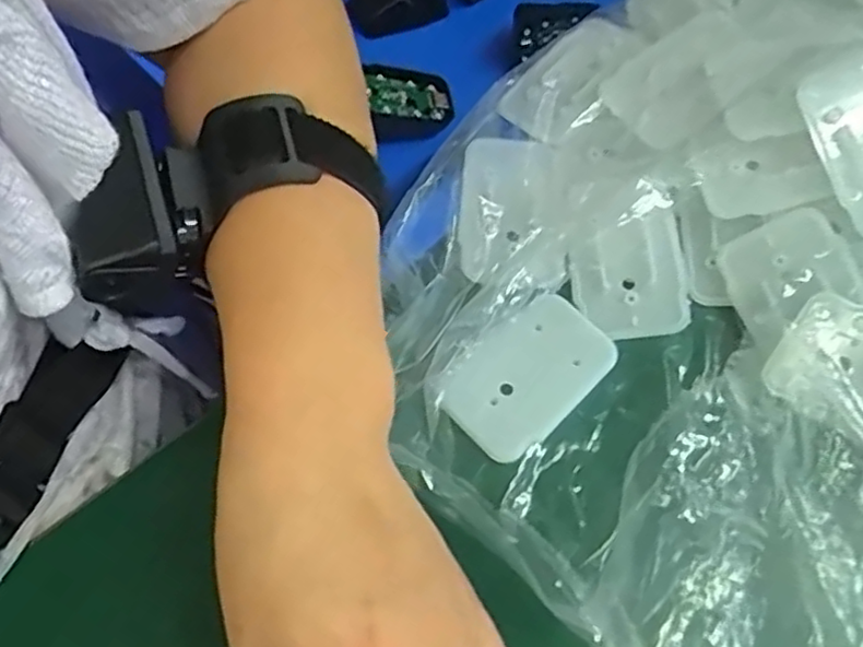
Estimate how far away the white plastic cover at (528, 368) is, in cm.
27.9
